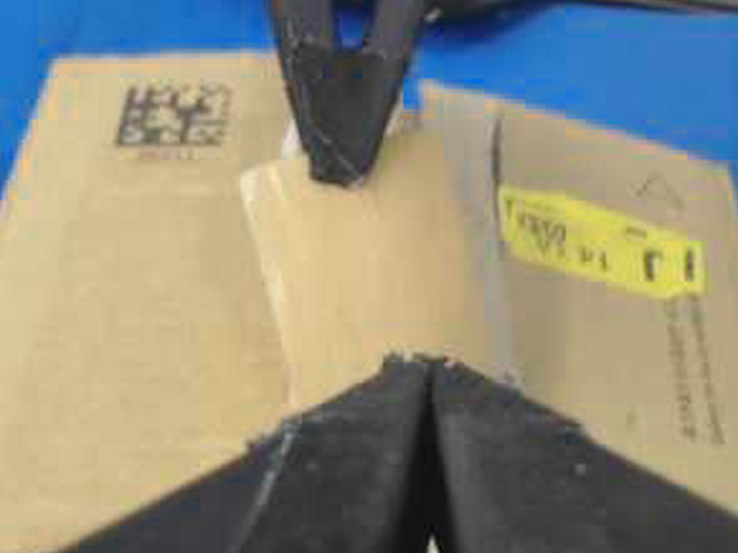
<question>Report the depth value at point x=216, y=13.</question>
<answer>I'd estimate 0.72 m.</answer>
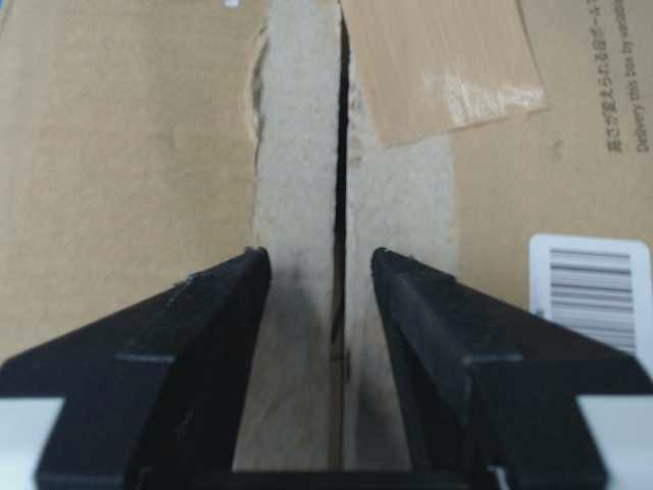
<question>Report the depth value at point x=635, y=181.</question>
<answer>I'd estimate 0.16 m.</answer>
